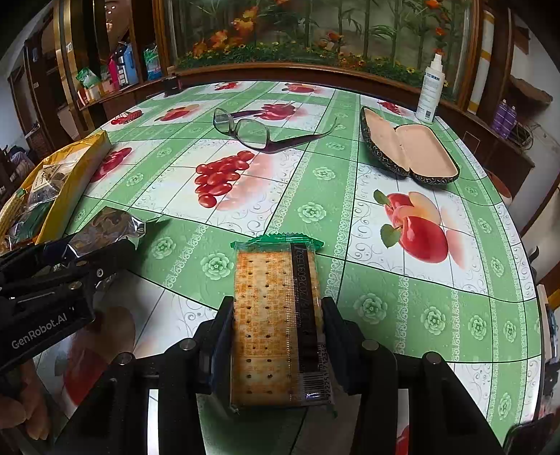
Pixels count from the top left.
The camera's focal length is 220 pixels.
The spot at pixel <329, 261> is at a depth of 14.7 centimeters.
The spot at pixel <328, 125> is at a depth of 30.1 centimeters.
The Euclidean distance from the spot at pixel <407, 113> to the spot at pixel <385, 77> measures 79.1 centimeters.
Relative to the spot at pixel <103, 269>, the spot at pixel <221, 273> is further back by 4.5 centimeters.
